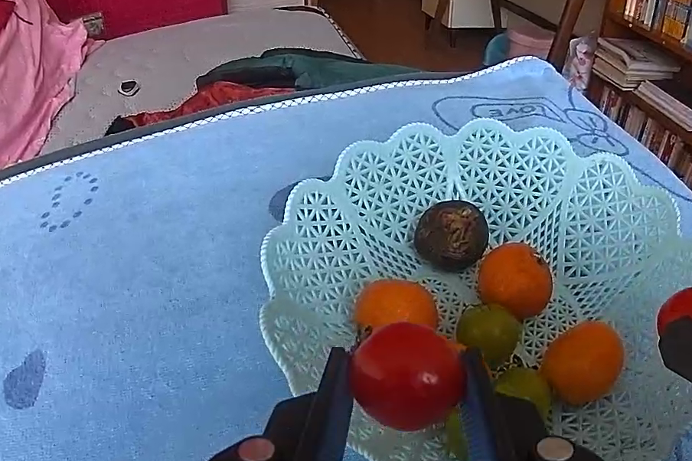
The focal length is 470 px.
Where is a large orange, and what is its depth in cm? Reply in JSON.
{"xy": [514, 278], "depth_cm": 22.2}
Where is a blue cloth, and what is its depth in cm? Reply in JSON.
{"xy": [55, 327], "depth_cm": 21.8}
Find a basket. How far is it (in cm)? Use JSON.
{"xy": [608, 237], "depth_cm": 25.7}
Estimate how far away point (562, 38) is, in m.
1.601
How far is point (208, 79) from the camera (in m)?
0.865
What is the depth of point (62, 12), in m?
2.027
